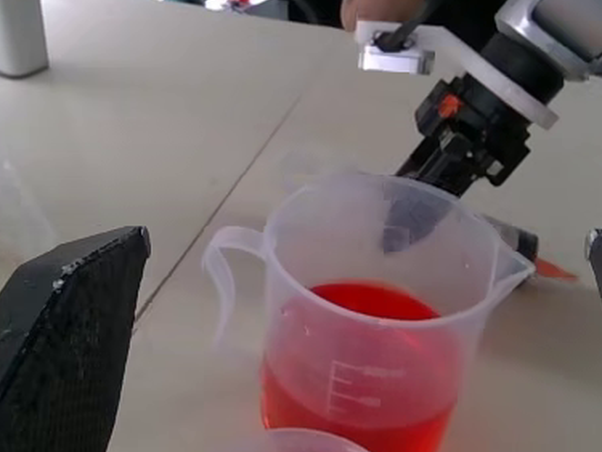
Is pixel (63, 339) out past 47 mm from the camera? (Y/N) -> Y
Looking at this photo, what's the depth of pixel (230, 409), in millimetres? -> 300
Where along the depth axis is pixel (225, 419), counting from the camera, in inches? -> 11.7
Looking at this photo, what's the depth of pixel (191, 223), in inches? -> 16.4
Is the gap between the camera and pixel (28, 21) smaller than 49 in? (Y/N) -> Y
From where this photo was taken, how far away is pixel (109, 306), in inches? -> 3.3
